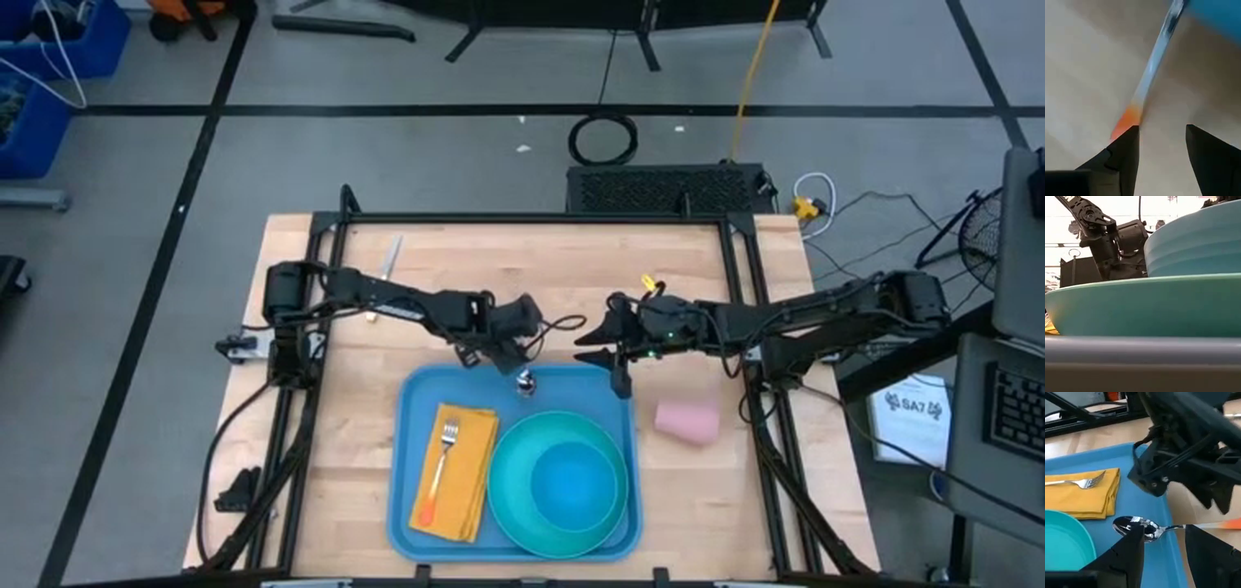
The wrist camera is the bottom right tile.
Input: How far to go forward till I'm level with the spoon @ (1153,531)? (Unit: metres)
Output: 0.118
